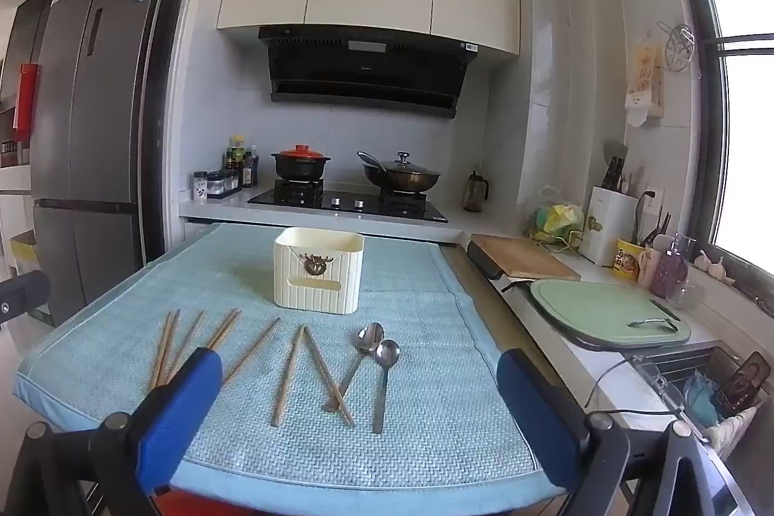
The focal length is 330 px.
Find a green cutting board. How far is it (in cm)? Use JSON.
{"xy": [594, 312], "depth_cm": 52.1}
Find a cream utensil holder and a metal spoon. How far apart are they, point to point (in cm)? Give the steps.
Cream utensil holder: at (316, 265), depth ~ 58.6 cm
Metal spoon: at (385, 353), depth ~ 48.4 cm
Gap in the image plane ~ 17.3 cm
Depth gap = 58.6 - 48.4 = 10.2 cm
Straight-line distance = sqrt(gap in the image plane**2 + depth gap**2) = sqrt(17.3**2 + 10.2**2) = 20.1 cm
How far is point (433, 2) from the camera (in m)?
1.034
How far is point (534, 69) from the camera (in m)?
0.998
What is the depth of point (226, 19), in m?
1.069
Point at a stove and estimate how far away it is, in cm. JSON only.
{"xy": [304, 194], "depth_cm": 134.1}
